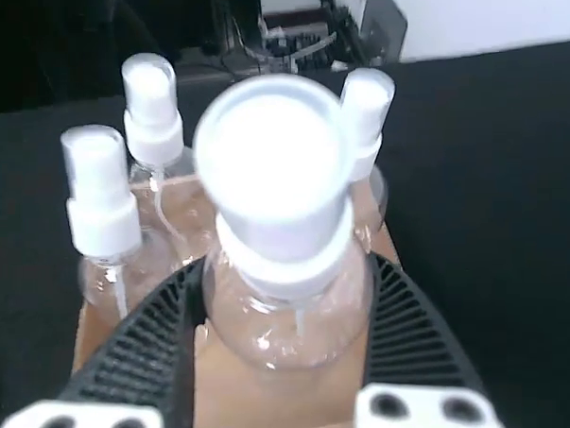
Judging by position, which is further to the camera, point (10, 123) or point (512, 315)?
point (10, 123)

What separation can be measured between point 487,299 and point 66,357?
250 millimetres

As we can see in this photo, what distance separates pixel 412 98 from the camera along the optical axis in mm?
373

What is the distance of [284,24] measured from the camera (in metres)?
1.709

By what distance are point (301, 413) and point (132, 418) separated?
6.51 inches

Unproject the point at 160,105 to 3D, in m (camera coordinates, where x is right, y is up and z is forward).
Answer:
(-0.048, 0.041, 0.163)

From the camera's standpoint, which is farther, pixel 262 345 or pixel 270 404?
pixel 270 404

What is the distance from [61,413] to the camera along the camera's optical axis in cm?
7.6

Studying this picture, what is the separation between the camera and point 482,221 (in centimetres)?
29.8

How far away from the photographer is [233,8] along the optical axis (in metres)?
1.824

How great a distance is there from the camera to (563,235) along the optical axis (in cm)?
28.9

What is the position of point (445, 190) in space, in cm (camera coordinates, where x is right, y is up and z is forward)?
(11.6, 1.7, 31.5)

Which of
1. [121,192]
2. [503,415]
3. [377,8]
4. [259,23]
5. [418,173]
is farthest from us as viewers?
[259,23]

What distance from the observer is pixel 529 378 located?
23.7 centimetres

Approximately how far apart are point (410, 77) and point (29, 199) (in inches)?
12.86

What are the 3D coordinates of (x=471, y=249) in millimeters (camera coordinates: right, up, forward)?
(121, -23, 285)

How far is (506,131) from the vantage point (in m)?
0.348

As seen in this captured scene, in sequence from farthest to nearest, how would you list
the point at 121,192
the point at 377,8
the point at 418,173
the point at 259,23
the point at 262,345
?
1. the point at 259,23
2. the point at 377,8
3. the point at 418,173
4. the point at 121,192
5. the point at 262,345

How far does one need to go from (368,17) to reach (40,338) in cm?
141.0

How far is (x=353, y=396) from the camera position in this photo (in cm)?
22.6

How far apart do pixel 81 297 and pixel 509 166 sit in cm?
31.3

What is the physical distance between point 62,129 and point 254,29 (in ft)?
5.053

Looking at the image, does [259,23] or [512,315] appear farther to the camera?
[259,23]
